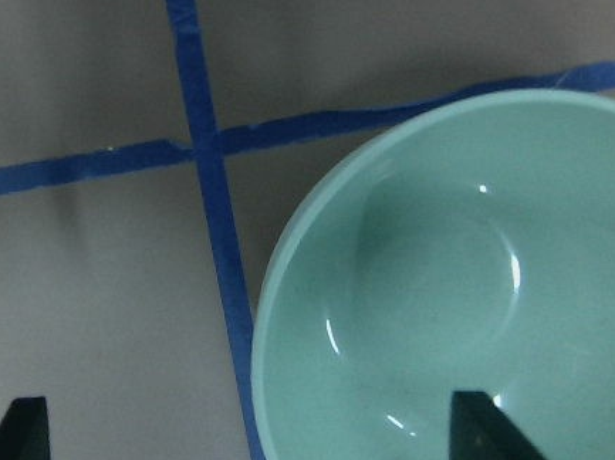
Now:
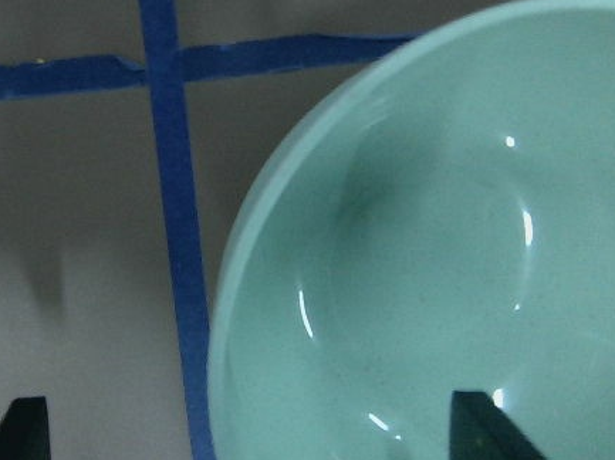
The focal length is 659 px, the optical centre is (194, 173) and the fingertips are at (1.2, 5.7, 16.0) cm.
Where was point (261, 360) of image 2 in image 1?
[294, 375]
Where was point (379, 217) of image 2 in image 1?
[391, 253]
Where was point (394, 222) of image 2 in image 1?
[403, 256]
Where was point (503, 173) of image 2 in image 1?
[491, 216]
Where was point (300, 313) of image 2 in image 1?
[328, 334]
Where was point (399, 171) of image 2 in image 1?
[404, 215]
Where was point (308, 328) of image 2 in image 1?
[336, 347]
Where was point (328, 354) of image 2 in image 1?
[354, 367]
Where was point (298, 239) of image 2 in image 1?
[323, 274]
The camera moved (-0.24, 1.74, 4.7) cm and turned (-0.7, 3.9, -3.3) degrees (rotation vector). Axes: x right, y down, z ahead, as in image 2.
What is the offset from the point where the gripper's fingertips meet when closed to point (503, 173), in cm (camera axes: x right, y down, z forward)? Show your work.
In image 1: (491, 216)
Lens distortion: small
With the camera's turn undone = (491, 216) rotated by (0.7, -3.9, 3.3) degrees = (436, 222)
Disparity in x = 436 - 503 = -67 px
Pixels from centre = 436 - 194 = 242 px
Depth = (focal length × move right - pixels from centre × move ahead) / disparity = (659 × (-0.24) - 242 × 4.7) / (-67) = (-158.16 - 1137.4) / (-67) = -1295.56 / (-67) = 19.3 cm
Right of the camera = (x - centre x) × depth / focal length = (503 - 194) × 19.3 / 659 = 9.0 cm
Down from the camera = (y - centre y) × depth / focal length = (173 - 173) × 19.3 / 659 = 0.0 cm
From the fingertips = (right, down, depth) - fingertips = (9.0, 0.0, 19.3) - (1.2, 5.7, 16.0) = (7.8, -5.7, 3.3) cm
Would closing now pinch that exact spot? no
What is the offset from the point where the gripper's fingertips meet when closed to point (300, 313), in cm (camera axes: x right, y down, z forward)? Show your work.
In image 1: (328, 334)
Lens distortion: small
With the camera's turn undone = (328, 334) rotated by (0.7, -3.9, 3.3) degrees = (272, 330)
Disparity in x = 272 - 300 = -28 px
Pixels from centre = 272 - 194 = 78 px
Depth = (focal length × move right - pixels from centre × move ahead) / disparity = (659 × (-0.24) - 78 × 4.7) / (-28) = (-158.16 - 366.6) / (-28) = -524.76 / (-28) = 18.7 cm
Right of the camera = (x - centre x) × depth / focal length = (300 - 194) × 18.7 / 659 = 3.0 cm
Down from the camera = (y - centre y) × depth / focal length = (313 - 173) × 18.7 / 659 = 4.0 cm
From the fingertips = (right, down, depth) - fingertips = (3.0, 4.0, 18.7) - (1.2, 5.7, 16.0) = (1.8, -1.7, 2.7) cm
Would closing now pinch that exact spot? no
